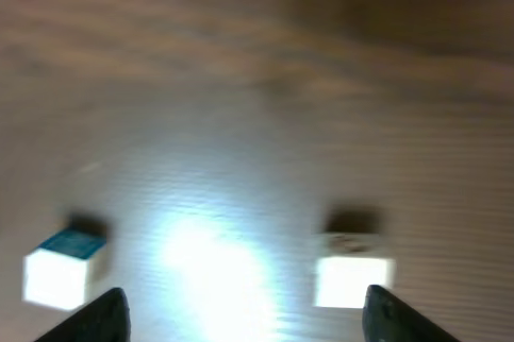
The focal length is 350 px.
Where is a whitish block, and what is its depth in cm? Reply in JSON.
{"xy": [62, 264], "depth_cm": 18.7}
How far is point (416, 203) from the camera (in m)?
0.188
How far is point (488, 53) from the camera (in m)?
0.165
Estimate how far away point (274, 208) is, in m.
0.197
